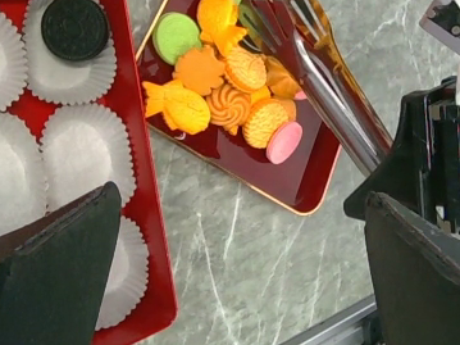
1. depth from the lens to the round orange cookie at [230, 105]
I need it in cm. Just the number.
43
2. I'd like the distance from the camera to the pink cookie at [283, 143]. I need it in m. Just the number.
0.47
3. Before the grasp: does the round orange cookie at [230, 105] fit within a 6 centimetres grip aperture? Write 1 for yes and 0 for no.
1
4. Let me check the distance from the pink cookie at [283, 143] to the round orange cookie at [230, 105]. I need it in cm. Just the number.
7
